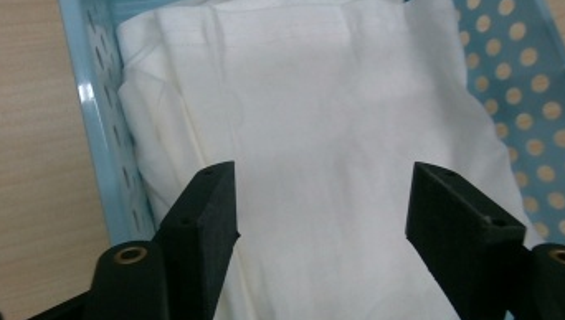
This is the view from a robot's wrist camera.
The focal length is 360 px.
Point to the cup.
Not in this picture

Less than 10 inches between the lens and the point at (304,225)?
Yes

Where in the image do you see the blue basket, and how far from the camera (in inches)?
(94,132), 4.5 inches

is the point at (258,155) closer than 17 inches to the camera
Yes

